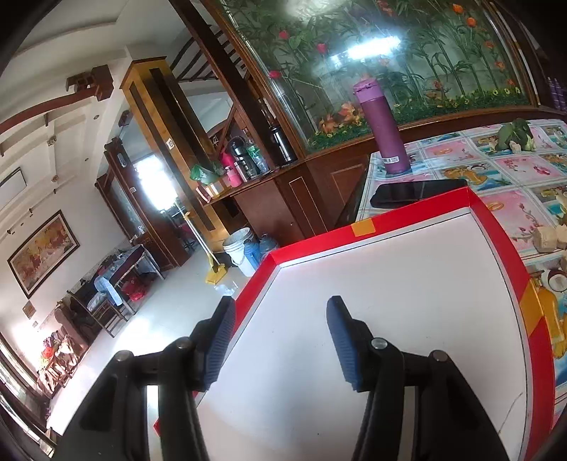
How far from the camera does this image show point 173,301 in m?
2.354

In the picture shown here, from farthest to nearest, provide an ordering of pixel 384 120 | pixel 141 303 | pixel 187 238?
pixel 187 238 → pixel 141 303 → pixel 384 120

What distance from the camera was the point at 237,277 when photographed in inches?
81.89

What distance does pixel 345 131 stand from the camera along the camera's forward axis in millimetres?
1200

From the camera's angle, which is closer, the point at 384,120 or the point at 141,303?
the point at 384,120

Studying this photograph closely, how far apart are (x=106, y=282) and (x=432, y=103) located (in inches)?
158.00

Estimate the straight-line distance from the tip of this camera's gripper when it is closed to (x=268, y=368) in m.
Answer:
0.075

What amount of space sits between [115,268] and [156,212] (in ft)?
3.805

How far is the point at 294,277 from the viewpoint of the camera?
0.832ft

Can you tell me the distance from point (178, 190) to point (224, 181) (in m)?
0.611

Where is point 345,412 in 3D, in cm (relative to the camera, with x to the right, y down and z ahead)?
(4.1, 10.5, 10.2)

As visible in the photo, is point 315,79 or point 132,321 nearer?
point 315,79

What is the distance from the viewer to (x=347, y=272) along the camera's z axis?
0.214 metres

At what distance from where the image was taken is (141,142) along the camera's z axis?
2.929 m

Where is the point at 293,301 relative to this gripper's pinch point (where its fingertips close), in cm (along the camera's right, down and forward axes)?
(1.4, 2.4, 8.8)

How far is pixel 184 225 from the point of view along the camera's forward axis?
356.7cm

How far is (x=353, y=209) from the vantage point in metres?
0.365

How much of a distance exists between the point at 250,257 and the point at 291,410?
160.9 centimetres

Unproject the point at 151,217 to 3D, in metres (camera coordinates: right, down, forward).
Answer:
(-2.097, -0.437, 3.107)

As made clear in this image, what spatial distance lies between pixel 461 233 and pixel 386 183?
26.7cm

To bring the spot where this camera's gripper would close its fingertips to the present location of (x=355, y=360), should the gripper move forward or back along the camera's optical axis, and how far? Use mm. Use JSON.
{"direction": "back", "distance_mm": 63}

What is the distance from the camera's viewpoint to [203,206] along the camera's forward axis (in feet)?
6.336

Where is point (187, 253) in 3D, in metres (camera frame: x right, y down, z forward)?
(-1.609, 0.151, 3.541)

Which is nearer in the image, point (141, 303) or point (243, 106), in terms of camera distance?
point (243, 106)

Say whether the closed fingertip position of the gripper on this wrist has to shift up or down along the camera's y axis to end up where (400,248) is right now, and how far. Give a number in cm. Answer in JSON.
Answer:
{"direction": "up", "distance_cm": 3.1}

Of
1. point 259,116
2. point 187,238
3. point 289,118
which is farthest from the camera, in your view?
point 187,238

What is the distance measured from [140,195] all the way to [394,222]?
147.24 inches
